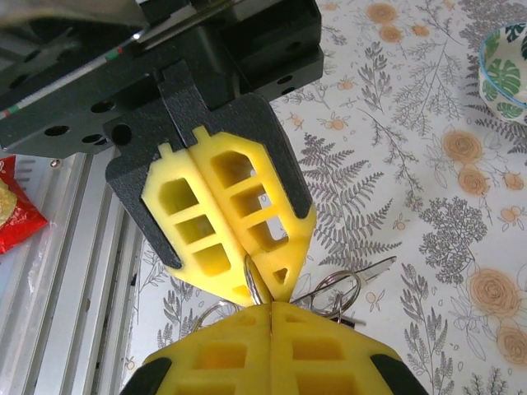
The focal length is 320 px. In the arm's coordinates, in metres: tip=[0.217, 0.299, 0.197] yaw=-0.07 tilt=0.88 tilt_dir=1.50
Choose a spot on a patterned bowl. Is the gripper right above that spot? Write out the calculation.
Patterned bowl: at (504, 49)
Spot straight below the gripper: (268, 339)
Error right in the picture ≈ 0.257 m
Error up in the picture ≈ 0.278 m
Picture right, in the arm's axes = (cos(yaw), sin(yaw)) = (cos(-0.07), sin(-0.07)) = (0.998, -0.070)
Picture up, in the arm's axes = (-sin(yaw), cos(yaw)) = (0.070, 0.998)
Move = error right · picture right + error up · picture up = 0.257 · (0.998, -0.070) + 0.278 · (0.070, 0.998) = (0.276, 0.259) m
New position = tip + move = (0.217, 0.299) + (0.276, 0.259) = (0.493, 0.558) m
Length of the move = √(0.276² + 0.259²) = 0.378 m
Lined up (within 0.02 m)? 0.378 ≥ 0.02, so no
